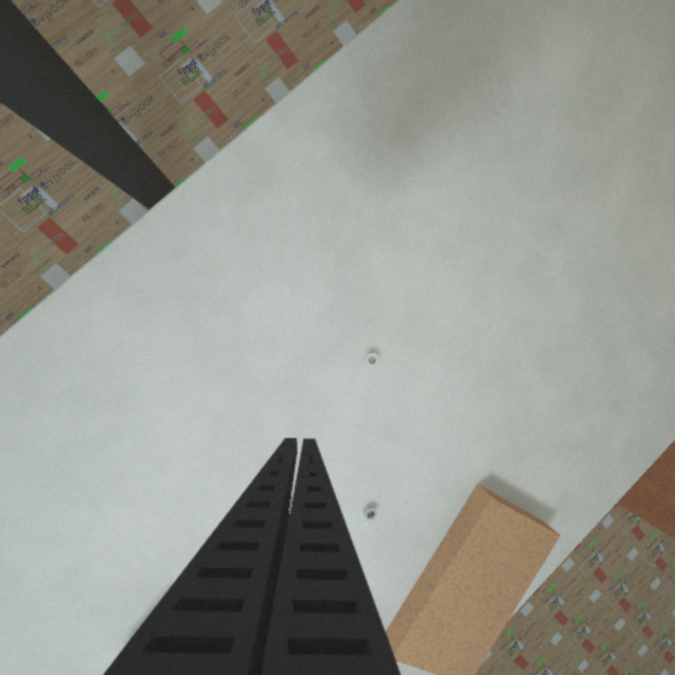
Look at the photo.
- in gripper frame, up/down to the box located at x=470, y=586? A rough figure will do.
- 296mm down
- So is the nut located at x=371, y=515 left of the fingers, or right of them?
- right
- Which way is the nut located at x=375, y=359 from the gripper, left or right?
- right
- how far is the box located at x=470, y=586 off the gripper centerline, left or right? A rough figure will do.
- 157mm to the right
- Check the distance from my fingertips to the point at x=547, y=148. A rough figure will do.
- approx. 379mm
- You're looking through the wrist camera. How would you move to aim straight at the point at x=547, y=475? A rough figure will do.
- 266mm to the right; 215mm down
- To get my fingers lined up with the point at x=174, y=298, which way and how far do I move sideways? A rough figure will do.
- 123mm to the left
